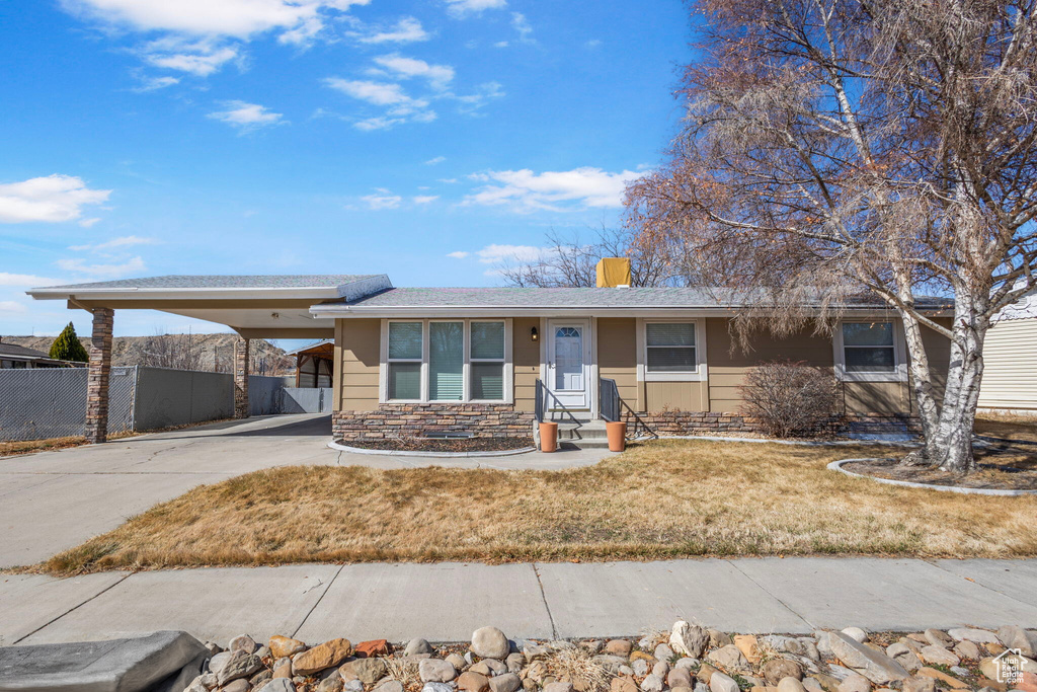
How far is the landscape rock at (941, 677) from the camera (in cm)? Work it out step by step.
Opposite edges: (919, 669), (970, 688)
True size ~ 27.7 cm
Size in pixels = sqrt((970 - 919)**2 + (688 - 669)**2) = 54 px
Focal length ~ 580 px
Distance from the camera = focal length * true size / size in pixels = 580 * 27.7 / 54 = 297.5 cm
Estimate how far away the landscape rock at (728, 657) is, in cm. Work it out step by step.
Opposite edges: (711, 649), (748, 669)
True size ~ 22.4 cm
Size in pixels = sqrt((748 - 711)**2 + (669 - 649)**2) = 42 px
Distance from the camera = focal length * true size / size in pixels = 580 * 22.4 / 42 = 309.3 cm
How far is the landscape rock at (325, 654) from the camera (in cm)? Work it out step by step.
Opposite edges: (292, 668), (351, 646)
True size ~ 33.5 cm
Size in pixels = sqrt((351 - 292)**2 + (668 - 646)**2) = 63 px
Distance from the camera = focal length * true size / size in pixels = 580 * 33.5 / 63 = 308.4 cm
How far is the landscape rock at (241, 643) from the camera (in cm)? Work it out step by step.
Opposite edges: (228, 643), (259, 644)
True size ~ 17.0 cm
Size in pixels = sqrt((259 - 228)**2 + (644 - 643)**2) = 31 px
Distance from the camera = focal length * true size / size in pixels = 580 * 17.0 / 31 = 318.1 cm
